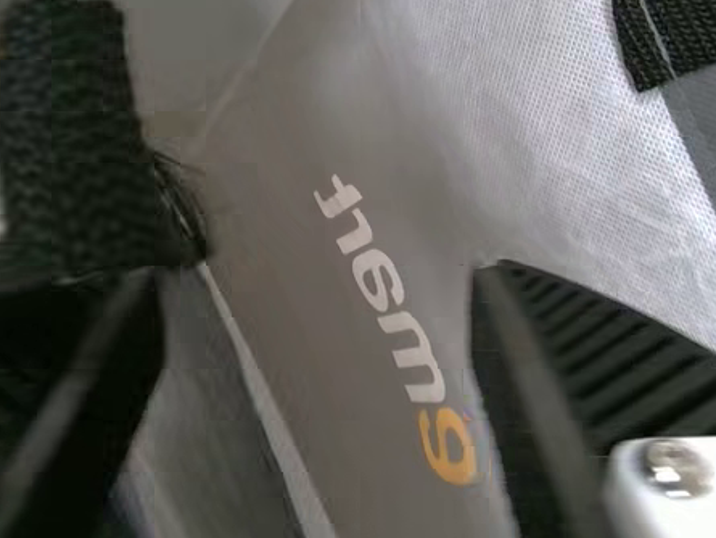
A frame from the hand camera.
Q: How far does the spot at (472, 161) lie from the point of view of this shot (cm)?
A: around 19.7 centimetres
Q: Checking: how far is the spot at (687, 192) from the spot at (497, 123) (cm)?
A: around 5.5 centimetres
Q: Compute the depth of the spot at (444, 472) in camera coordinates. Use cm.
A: around 29.8 centimetres
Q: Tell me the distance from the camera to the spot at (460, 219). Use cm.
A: around 21.6 centimetres
